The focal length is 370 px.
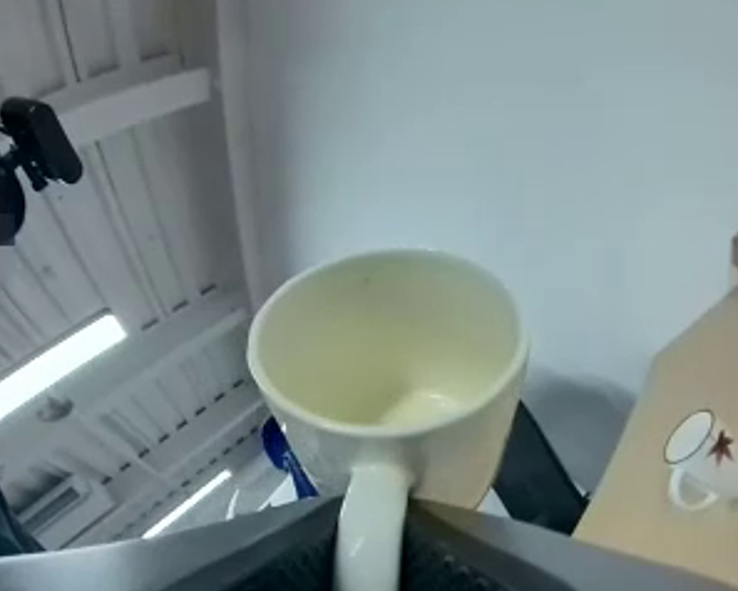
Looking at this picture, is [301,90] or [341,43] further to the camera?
[301,90]

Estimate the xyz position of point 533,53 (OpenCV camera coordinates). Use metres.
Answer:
(0.361, -0.547, 0.720)

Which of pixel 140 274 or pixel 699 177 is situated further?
pixel 140 274

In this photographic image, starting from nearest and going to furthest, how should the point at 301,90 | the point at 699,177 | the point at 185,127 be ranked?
the point at 699,177, the point at 301,90, the point at 185,127

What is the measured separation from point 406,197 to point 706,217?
2.833 ft

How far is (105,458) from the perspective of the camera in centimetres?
272.8

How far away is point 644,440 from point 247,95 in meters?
1.854

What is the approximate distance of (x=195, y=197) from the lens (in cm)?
217.3

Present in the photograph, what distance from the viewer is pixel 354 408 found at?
143 mm

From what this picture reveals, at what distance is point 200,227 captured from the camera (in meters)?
2.334

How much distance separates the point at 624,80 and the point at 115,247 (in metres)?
2.387

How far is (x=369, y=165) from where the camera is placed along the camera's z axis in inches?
50.41

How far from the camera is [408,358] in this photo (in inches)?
5.66

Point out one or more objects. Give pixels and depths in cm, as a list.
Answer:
- handle (366, 547): 8.1 cm

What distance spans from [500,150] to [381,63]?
1.457ft

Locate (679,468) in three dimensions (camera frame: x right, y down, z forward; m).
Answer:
(0.346, 0.189, 0.317)

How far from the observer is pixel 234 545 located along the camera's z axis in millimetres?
70

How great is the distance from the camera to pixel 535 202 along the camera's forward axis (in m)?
0.916
